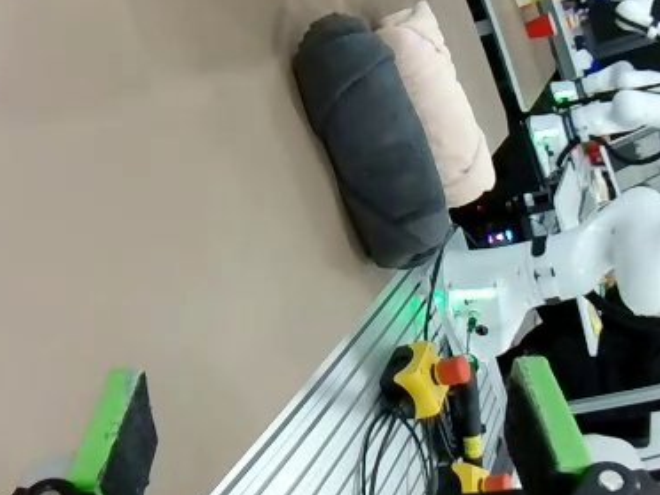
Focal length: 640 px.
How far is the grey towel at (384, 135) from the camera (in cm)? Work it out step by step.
Actual size ≈ 8.1 cm
Edges: (327, 158), (421, 121)
Apparent size = √((421 - 327)² + (158 - 121)²) = 101 px
Distance = focal length · actual size / apparent size = 640 · 8.1 / 101 = 51.3 cm
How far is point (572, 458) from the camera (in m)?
0.104
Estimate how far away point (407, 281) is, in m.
0.950
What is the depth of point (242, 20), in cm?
46.1
